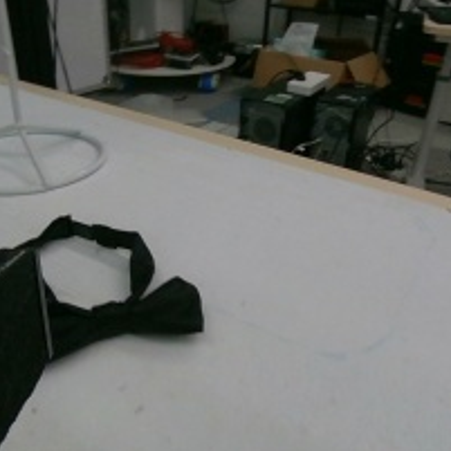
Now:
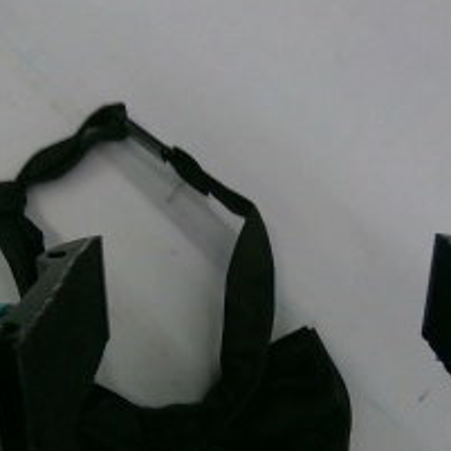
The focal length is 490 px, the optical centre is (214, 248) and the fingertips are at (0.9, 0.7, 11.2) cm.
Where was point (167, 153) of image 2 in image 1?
[91, 231]
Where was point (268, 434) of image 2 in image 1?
[158, 305]
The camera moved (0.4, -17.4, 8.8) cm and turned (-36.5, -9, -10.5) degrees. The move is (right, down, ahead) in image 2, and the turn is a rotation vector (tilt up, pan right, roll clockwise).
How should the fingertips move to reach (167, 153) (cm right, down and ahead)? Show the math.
Match in image 1: (91, 231)
Lens distortion: small
With the camera's turn undone = (91, 231) rotated by (36.5, 9, 10.5) degrees = (190, -157)
Shift in y = -157 - 153 = -310 px
Pixels from centre = -157 - 248 = -405 px
Depth = (focal length * move down - pixels from centre * move ahead) / shift = (490 * (-17.4) - (-405) * 8.8) / (-310) = (-8526 - (-3564)) / (-310) = -4962 / (-310) = 16.0 cm
Right of the camera = (x - centre x) * depth / focal length = (167 - 214) * 16.0 / 490 = -1.5 cm
Down from the camera = (y - centre y) * depth / focal length = (153 - 248) * 16.0 / 490 = -3.1 cm
Offset = (right, down, depth) - fingertips = (-1.5, -3.1, 16.0) - (0.9, 0.7, 11.2) = (-2.4, -3.8, 4.8) cm
Between the fingers? no
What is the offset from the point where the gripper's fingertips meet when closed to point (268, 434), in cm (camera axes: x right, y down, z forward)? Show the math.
Match in image 1: (158, 305)
Lens distortion: small
With the camera's turn undone = (158, 305) rotated by (36.5, 9, 10.5) degrees = (257, -37)
Shift in y = -37 - 434 = -471 px
Pixels from centre = -37 - 248 = -285 px
Depth = (focal length * move down - pixels from centre * move ahead) / shift = (490 * (-17.4) - (-285) * 8.8) / (-471) = (-8526 - (-2508)) / (-471) = -6018 / (-471) = 12.8 cm
Right of the camera = (x - centre x) * depth / focal length = (268 - 214) * 12.8 / 490 = 1.4 cm
Down from the camera = (y - centre y) * depth / focal length = (434 - 248) * 12.8 / 490 = 4.9 cm
Offset = (right, down, depth) - fingertips = (1.4, 4.9, 12.8) - (0.9, 0.7, 11.2) = (0.5, 4.2, 1.6) cm
Between the fingers? no
